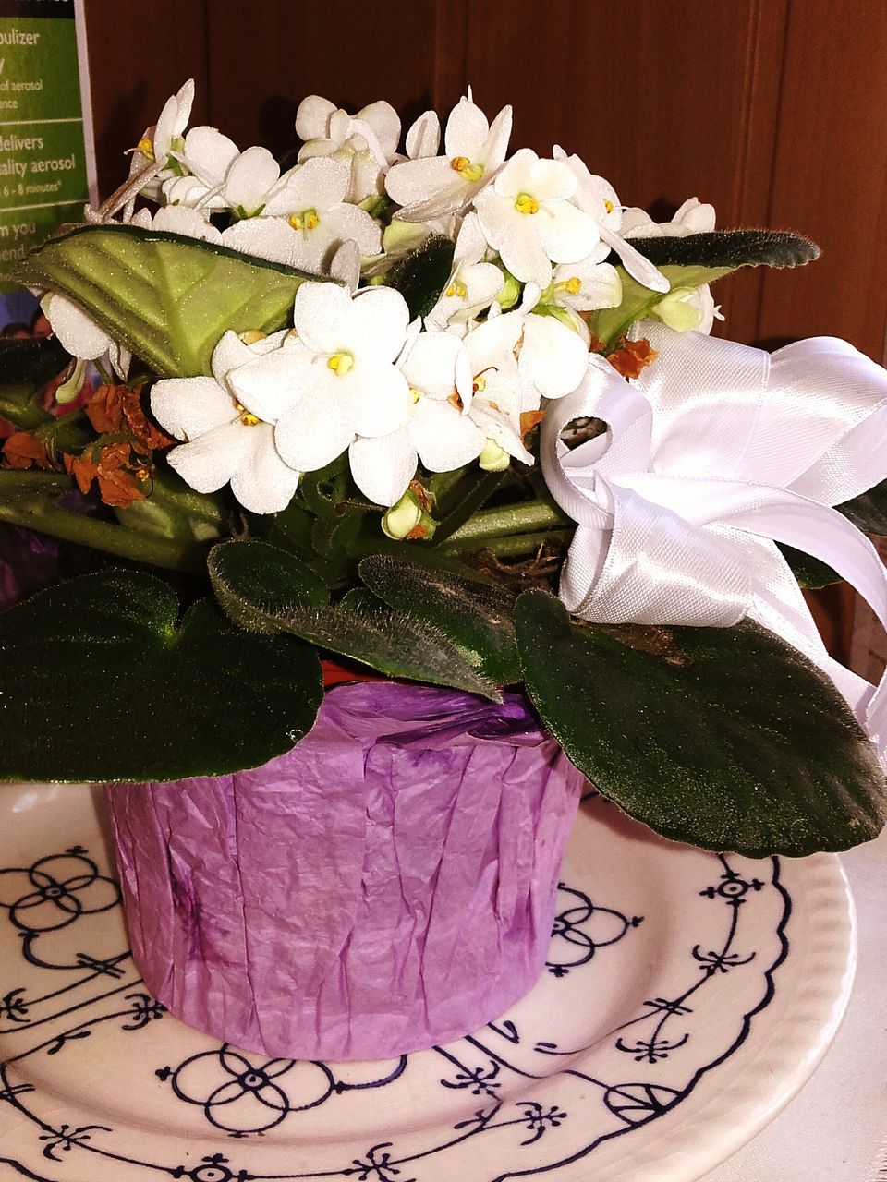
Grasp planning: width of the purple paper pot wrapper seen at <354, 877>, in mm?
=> 122mm.
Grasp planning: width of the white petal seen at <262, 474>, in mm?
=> 15mm.
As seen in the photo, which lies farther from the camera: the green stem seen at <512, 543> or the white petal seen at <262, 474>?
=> The green stem.
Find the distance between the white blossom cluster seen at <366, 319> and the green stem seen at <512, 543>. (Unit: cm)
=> 10.1cm.
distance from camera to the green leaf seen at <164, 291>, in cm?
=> 39.2cm.
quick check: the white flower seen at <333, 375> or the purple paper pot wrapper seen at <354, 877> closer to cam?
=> The white flower.
